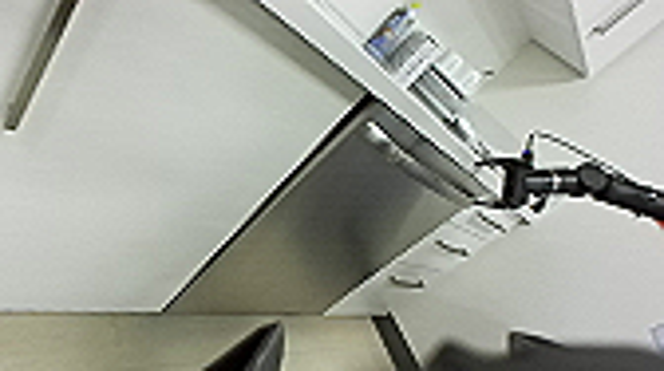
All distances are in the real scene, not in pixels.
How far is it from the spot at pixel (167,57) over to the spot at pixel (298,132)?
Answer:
roughly 238 mm
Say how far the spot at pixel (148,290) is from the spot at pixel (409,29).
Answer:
roughly 1124 mm
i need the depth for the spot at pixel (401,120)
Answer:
roughly 685 mm
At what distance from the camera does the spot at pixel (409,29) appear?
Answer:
roughly 1242 mm
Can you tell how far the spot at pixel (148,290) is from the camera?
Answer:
roughly 830 mm
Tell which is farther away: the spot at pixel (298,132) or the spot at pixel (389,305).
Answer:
the spot at pixel (389,305)
